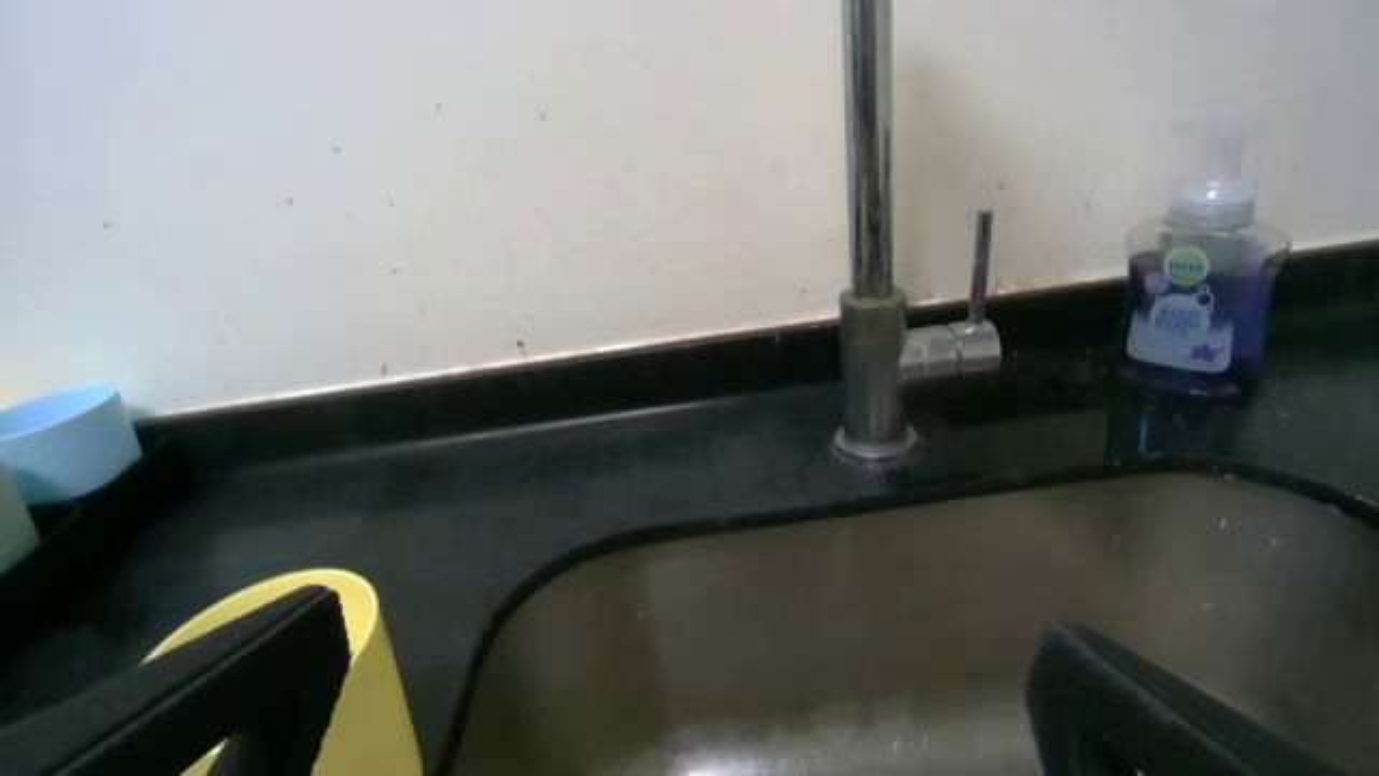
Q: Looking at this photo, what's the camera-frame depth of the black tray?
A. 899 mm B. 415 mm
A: B. 415 mm
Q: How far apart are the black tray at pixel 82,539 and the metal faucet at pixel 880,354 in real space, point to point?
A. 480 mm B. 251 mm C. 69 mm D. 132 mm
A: A. 480 mm
